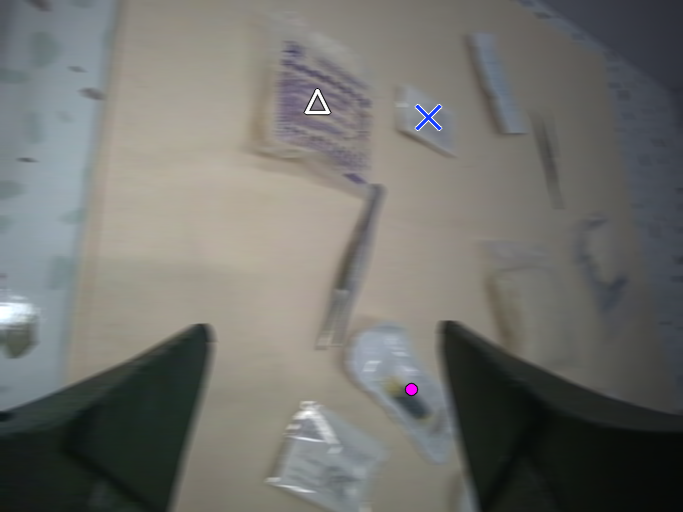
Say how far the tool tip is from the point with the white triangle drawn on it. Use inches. 7.2 inches.
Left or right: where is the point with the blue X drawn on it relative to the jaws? Right.
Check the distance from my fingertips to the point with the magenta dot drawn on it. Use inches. 6.5 inches.
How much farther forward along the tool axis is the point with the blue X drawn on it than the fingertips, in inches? 10.1 inches.
